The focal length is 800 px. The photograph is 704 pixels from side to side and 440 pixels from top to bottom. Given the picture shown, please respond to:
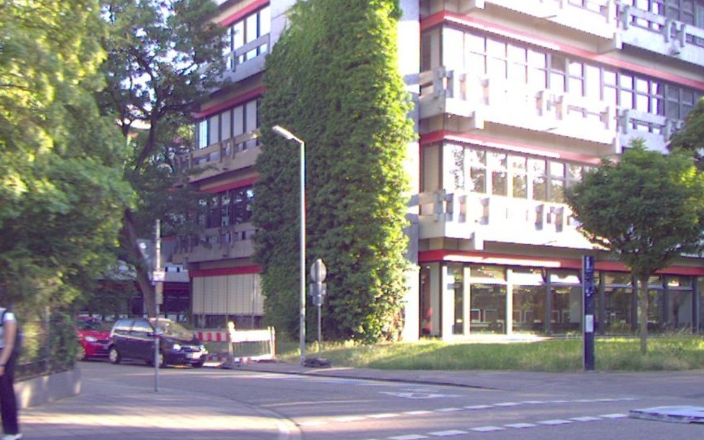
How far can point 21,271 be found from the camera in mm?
10652

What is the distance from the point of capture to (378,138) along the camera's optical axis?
27.9m

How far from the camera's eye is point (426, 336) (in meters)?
30.4

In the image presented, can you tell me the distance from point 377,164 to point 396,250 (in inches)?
128

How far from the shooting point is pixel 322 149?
29.2 meters

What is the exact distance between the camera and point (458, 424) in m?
11.3

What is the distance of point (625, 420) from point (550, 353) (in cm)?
1119

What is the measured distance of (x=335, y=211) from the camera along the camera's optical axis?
27.8 m

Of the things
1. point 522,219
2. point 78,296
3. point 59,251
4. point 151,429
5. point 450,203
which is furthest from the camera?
point 522,219

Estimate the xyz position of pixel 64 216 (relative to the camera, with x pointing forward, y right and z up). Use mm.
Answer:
(10830, -4050, 77)

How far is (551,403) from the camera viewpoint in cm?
1365

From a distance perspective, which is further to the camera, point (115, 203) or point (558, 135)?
point (558, 135)

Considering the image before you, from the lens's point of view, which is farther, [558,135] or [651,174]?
[558,135]

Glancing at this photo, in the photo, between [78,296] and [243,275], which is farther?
[243,275]

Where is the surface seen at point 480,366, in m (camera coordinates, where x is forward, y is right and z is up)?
(22.08, 3.36, -3.79)

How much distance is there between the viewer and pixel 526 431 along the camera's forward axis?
420 inches

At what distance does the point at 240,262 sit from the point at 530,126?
1502 cm

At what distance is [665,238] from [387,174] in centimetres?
902

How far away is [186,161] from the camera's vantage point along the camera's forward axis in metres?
42.8

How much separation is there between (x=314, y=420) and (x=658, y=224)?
1371 centimetres

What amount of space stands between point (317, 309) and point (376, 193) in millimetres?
4371

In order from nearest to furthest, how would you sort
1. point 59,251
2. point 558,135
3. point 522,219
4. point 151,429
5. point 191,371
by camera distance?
point 151,429
point 59,251
point 191,371
point 522,219
point 558,135

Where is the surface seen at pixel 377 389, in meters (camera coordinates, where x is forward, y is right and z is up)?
(16.17, 0.50, -3.26)
